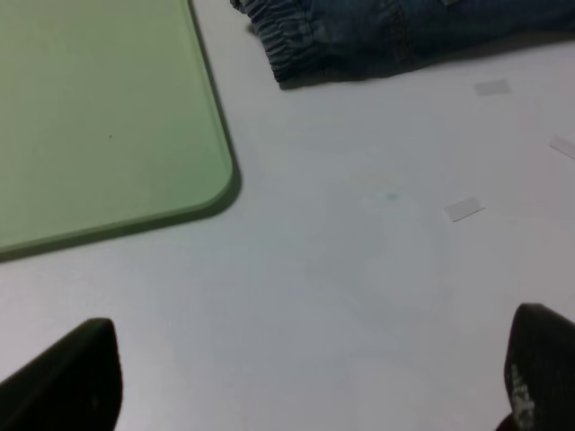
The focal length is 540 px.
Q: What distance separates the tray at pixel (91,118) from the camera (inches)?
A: 16.7 in.
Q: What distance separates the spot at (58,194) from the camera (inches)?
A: 15.4 in.
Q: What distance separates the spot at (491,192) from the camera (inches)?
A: 16.2 in.
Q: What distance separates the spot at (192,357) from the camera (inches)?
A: 13.4 in.
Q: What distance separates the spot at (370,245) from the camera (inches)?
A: 15.2 in.
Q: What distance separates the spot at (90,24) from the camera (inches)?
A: 18.6 in.
